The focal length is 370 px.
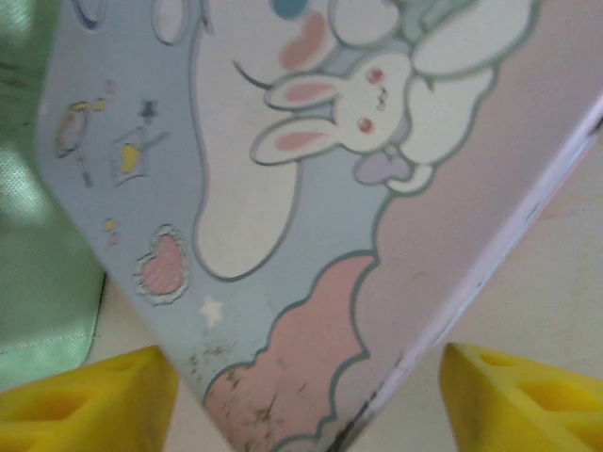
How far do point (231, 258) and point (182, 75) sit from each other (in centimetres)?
3.9

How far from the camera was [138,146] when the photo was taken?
0.277 feet

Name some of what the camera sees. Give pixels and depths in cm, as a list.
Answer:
- pastel cartoon tin [311,188]: 5.8 cm

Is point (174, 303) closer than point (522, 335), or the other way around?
point (174, 303)

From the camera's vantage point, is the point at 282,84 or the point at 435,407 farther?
the point at 435,407

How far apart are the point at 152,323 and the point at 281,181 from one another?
4.7 cm

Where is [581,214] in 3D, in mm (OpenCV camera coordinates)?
(73, -3, 96)

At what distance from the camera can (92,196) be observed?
3.74 inches

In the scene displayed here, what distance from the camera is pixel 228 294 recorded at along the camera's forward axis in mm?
69

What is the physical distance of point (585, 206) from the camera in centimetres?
9.6

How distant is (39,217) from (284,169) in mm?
191

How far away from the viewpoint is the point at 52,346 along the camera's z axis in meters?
0.229

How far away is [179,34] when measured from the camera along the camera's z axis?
0.075m

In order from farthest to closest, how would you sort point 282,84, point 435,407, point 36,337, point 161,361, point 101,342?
point 101,342 > point 36,337 > point 435,407 > point 161,361 > point 282,84

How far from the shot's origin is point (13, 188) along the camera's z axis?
0.595 feet

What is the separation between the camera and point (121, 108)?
0.287 feet

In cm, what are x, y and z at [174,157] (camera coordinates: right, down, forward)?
(-2.7, -1.4, 7.8)

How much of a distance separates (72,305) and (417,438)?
21.0 centimetres
